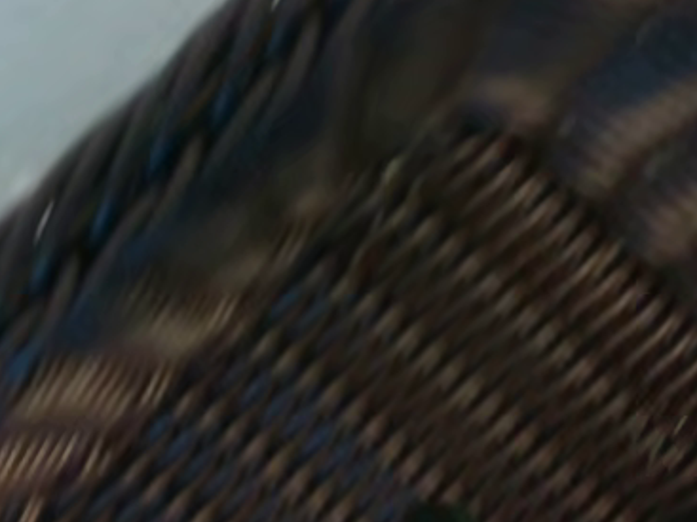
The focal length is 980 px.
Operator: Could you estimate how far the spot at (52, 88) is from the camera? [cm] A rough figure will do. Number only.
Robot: 18
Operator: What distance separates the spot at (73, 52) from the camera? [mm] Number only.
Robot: 181
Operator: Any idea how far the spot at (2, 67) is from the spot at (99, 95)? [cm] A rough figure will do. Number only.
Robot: 2
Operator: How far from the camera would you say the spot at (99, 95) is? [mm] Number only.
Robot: 183
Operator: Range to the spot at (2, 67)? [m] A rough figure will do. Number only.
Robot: 0.18
